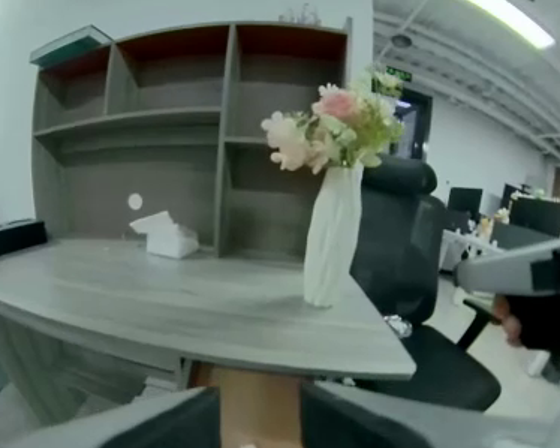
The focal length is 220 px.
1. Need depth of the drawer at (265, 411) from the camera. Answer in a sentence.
It's about 26.0 centimeters away.
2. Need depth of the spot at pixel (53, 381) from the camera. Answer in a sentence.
It's about 42.8 centimeters away.
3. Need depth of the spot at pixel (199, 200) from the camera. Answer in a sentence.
It's about 62.0 centimeters away.
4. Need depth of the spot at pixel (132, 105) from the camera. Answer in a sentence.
It's about 55.1 centimeters away.
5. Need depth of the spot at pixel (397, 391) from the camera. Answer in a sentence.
It's about 45.0 centimeters away.
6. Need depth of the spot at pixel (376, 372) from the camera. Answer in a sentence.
It's about 20.3 centimeters away.
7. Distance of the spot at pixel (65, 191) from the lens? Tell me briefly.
Around 58.8 centimeters.
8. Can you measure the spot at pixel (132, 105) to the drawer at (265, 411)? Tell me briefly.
About 79.4 centimeters, straight-line.
